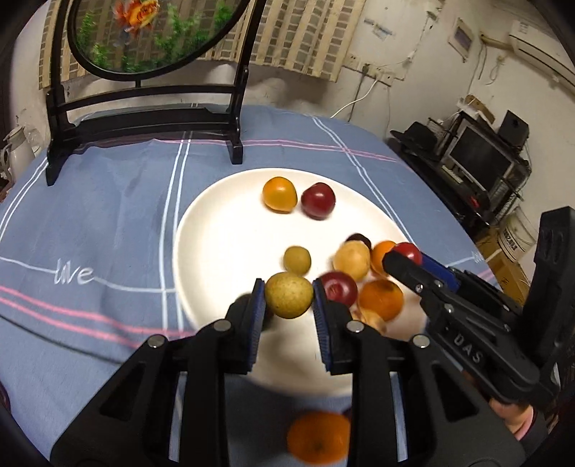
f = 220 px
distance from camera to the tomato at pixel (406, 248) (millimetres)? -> About 153 mm.
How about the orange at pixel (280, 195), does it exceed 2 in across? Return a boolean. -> false
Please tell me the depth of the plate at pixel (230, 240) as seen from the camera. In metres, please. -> It's about 0.211 m away.
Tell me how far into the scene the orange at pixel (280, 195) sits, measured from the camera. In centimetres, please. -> It's 24.1 cm away.
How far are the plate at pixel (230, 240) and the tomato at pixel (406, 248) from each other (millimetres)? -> About 158 mm, straight-line.
